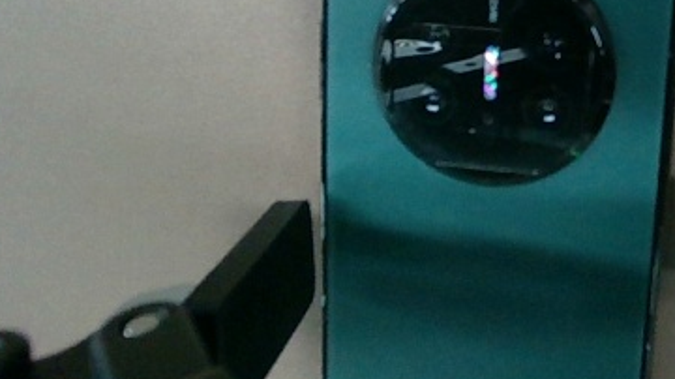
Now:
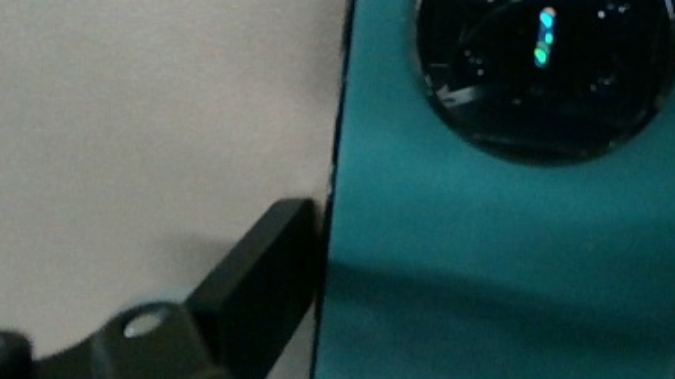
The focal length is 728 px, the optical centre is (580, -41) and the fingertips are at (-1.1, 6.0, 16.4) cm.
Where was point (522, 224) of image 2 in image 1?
[490, 230]
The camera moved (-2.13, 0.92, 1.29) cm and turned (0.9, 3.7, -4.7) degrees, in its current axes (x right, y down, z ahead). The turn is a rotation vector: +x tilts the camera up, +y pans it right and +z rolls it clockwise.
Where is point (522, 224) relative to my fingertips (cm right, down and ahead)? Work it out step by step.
In image 1: (490, 230)
Lens distortion: small
With the camera's turn undone = (490, 230) rotated by (-0.9, -3.7, 4.7) degrees = (418, 236)
Parallax in x = 418 − 522 = -104 px
Pixels from centre = 418 − 580 = -162 px
Depth = (focal length × move right − pixels from centre × move ahead) / parallax = (728 × (-2.13) − (-162) × 1.29) / (-104) = (-1550.64 − (-208.98)) / (-104) = -1341.66 / (-104) = 12.9 cm
Right of the camera = (x − centre x) × depth / focal length = (522 − 580) × 12.9 / 728 = -1.0 cm
Down from the camera = (y − centre y) × depth / focal length = (224 − (-41)) × 12.9 / 728 = 4.7 cm
From the fingertips = (right, down, depth) − fingertips = (-1.0, 4.7, 12.9) − (-1.1, 6.0, 16.4) = (0.1, -1.3, -3.5) cm
If I closed now, would that point be between the fingertips? maybe
